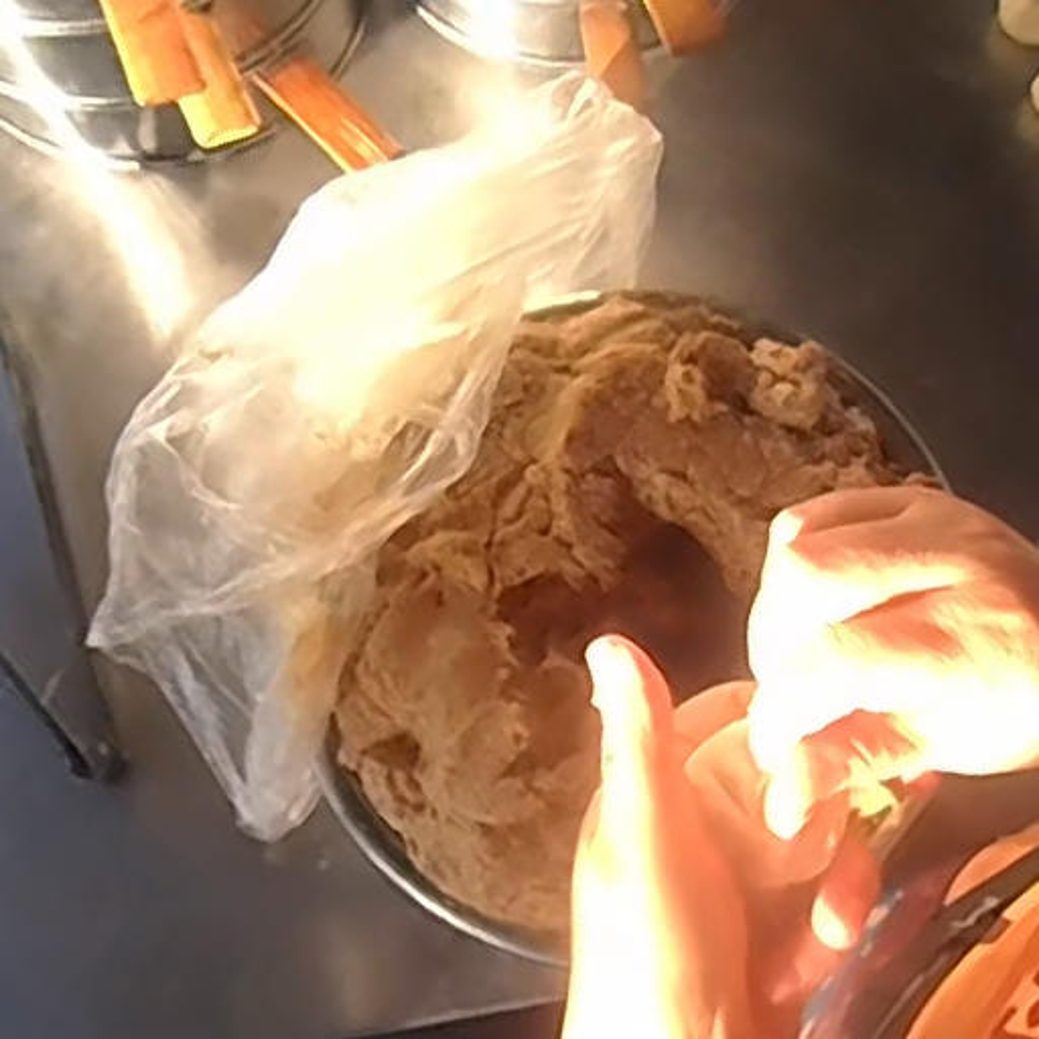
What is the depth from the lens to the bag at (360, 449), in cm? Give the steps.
Edge pixels: (597, 81), (195, 743)
True span across the view: about 31.0 cm
Span in the image = sqrt((597 - 195)^2 + (743 - 81)^2) = 774 px
Focal length: about 1220 px
Distance from the camera = focal length * true span / span in the image = 1220 * 31.0 / 774 = 48.9 cm
